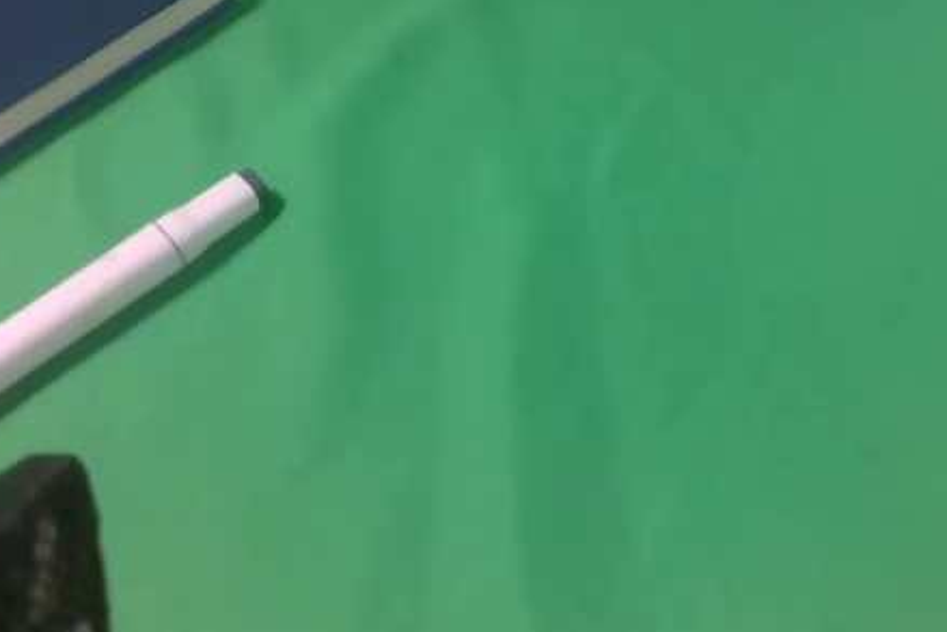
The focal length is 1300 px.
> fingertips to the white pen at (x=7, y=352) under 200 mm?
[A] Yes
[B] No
B
